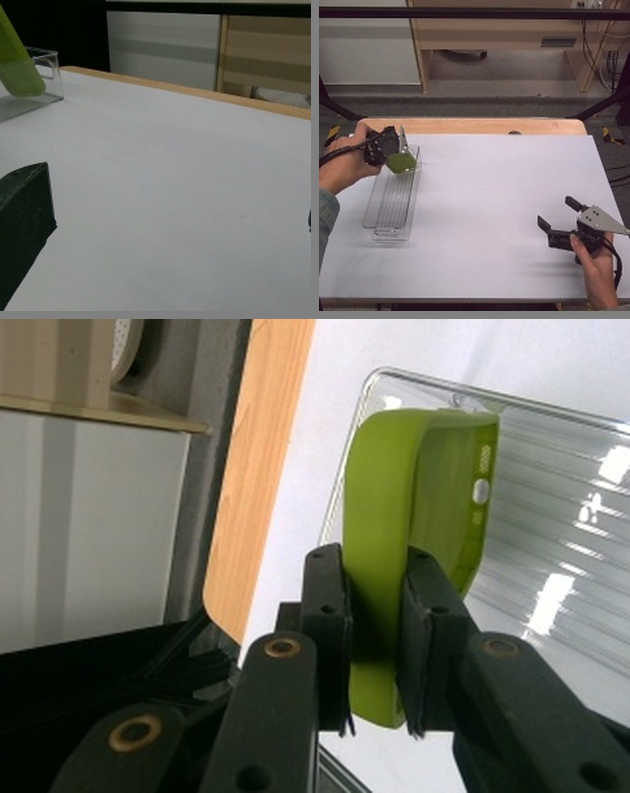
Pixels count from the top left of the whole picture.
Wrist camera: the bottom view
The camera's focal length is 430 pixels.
Is the spot at pixel (x=597, y=477) more remote from the camera than the spot at pixel (x=189, y=549)? nope
Is the spot at pixel (x=229, y=511) more remote from the camera than the spot at pixel (x=558, y=646)? yep
Is the spot at pixel (x=421, y=675) more remote from the camera than the spot at pixel (x=217, y=499)? nope
Distance of the spot at pixel (x=406, y=564) from the lens in centimeters? No need to be exact. Leave out the unit. 9
What's the straight distance from the spot at pixel (x=189, y=549) over to the spot at pixel (x=558, y=646) in centimeters? No need to be exact. Leave out the unit. 144
